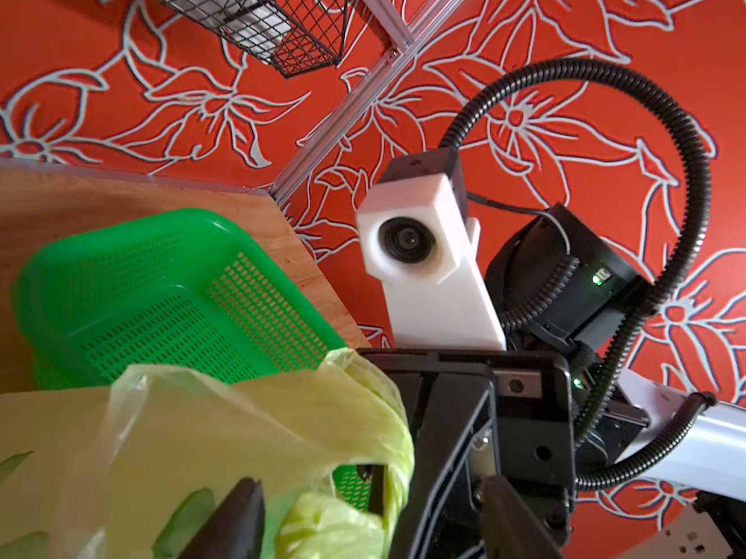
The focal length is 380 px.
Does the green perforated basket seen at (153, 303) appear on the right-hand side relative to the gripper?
No

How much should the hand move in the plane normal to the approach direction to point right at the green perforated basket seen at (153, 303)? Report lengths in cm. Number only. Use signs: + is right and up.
-24.9, -12.9

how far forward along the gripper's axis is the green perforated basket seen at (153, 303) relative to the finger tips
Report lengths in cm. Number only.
31.0

